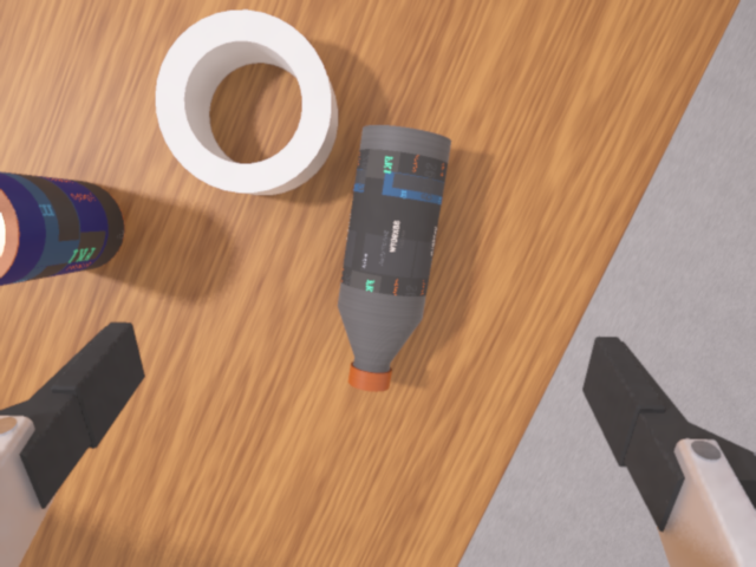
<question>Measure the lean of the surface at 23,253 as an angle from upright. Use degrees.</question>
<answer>0 deg</answer>
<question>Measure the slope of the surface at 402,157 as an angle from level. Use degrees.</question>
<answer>2 deg</answer>
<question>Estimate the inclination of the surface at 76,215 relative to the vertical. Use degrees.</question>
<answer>0 deg</answer>
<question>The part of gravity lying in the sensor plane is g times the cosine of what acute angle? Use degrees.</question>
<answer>83 deg</answer>
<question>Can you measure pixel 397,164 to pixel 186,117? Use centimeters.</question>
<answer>13.9 centimeters</answer>
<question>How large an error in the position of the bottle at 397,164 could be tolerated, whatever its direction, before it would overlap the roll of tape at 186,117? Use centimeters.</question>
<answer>2.1 centimeters</answer>
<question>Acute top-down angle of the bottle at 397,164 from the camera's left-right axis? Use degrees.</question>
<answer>81 deg</answer>
